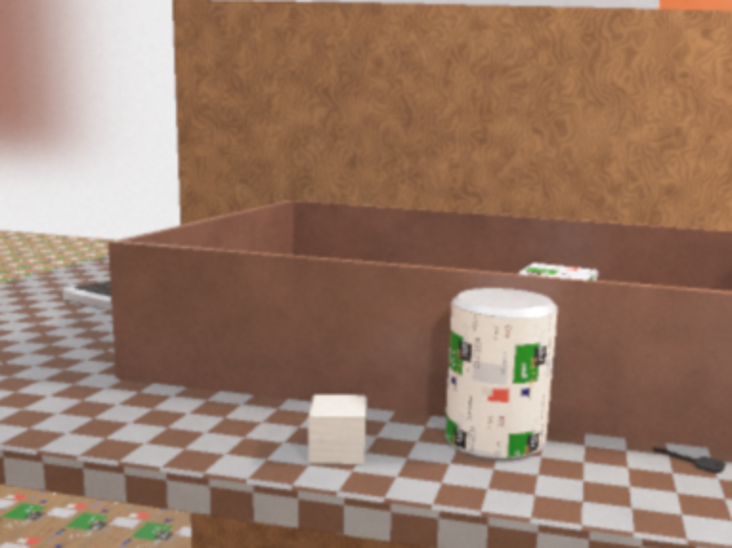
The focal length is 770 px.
Question: From this vantage point, how far off is the block at (337, 430)?
Answer: 20 in.

Question: Compute the depth of the can at (499, 373) in camera coordinates.
Answer: 20 in.

Question: So how far away from us is pixel (650, 300) in this picture?
Answer: 22 in.

Question: How distant is the block at (337, 430) from the can at (499, 373)?
Answer: 5 in.

Question: Pixel (172, 249) closer than 51 in to the lens?
Answer: Yes.

Question: Guess how far pixel (624, 275) is from the lens.
Answer: 37 in.

Question: How far into the scene is pixel (276, 445), counting from the camera?
Answer: 22 in.

Question: Hey, which is nearer the camera, pixel (440, 258) or pixel (497, 524)?
Answer: Pixel (497, 524).

